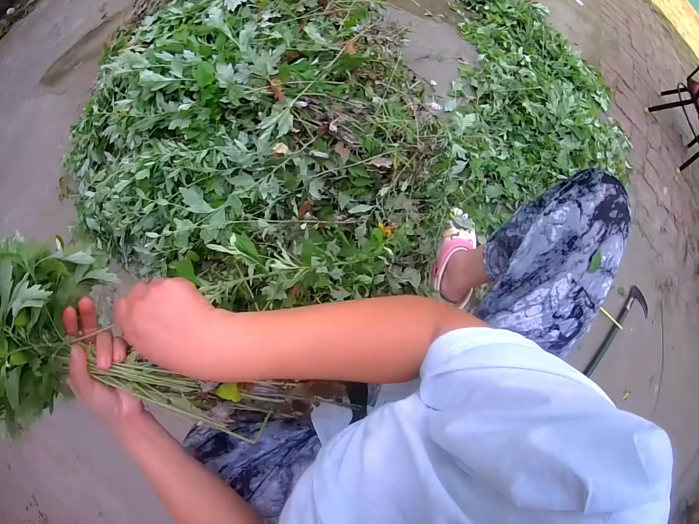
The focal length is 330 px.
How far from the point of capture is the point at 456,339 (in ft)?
0.814

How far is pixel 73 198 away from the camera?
74.4 centimetres

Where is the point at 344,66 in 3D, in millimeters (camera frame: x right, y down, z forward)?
(0, -336, 485)

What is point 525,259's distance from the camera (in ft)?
1.349

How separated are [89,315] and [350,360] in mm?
242

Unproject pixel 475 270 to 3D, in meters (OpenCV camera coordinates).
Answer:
(0.261, 0.017, 0.634)

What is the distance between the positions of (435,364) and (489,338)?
0.049m

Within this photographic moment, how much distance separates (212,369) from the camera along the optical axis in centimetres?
22.3

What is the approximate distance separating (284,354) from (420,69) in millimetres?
891

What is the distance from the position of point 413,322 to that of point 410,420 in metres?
0.079

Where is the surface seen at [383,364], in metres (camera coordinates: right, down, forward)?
(0.029, 0.082, 0.253)

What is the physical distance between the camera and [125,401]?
24.4cm

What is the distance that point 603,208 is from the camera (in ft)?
1.059

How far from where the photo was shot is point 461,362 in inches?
9.15

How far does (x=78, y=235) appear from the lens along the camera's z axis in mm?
718

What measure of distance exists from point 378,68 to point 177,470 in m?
0.781

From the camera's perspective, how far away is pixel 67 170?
71.6 cm
